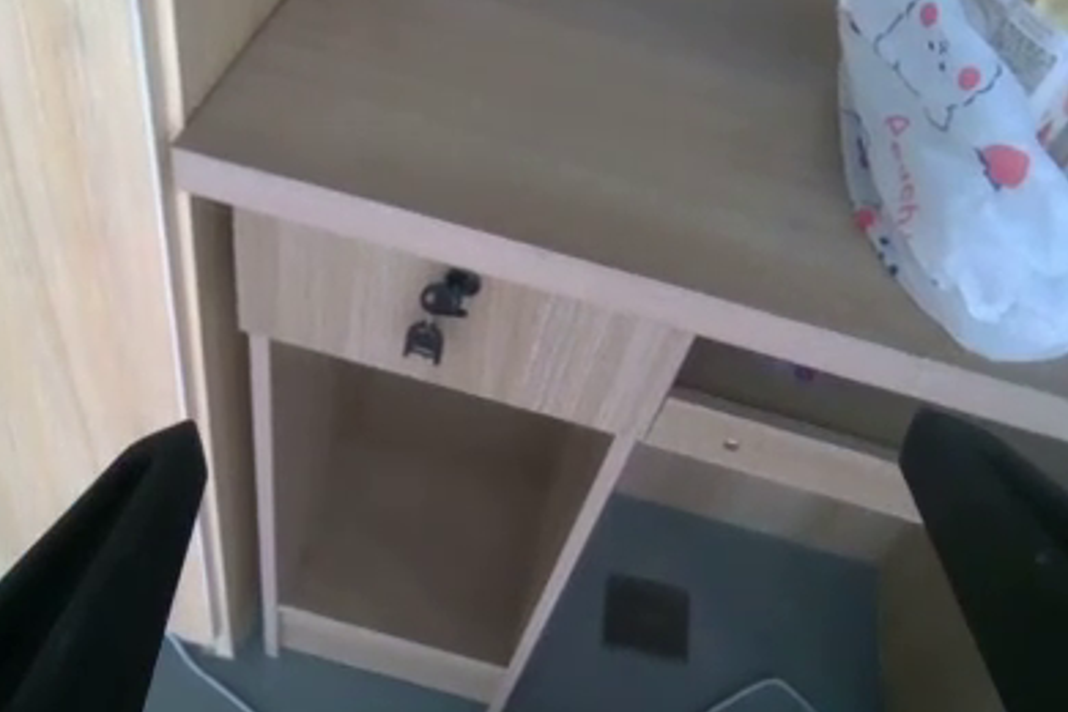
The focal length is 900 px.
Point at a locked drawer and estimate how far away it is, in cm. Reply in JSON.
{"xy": [505, 343], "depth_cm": 58.0}
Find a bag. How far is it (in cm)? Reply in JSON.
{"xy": [1003, 253], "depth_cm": 48.1}
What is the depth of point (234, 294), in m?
0.651
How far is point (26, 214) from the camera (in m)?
0.561
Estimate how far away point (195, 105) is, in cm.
52.1
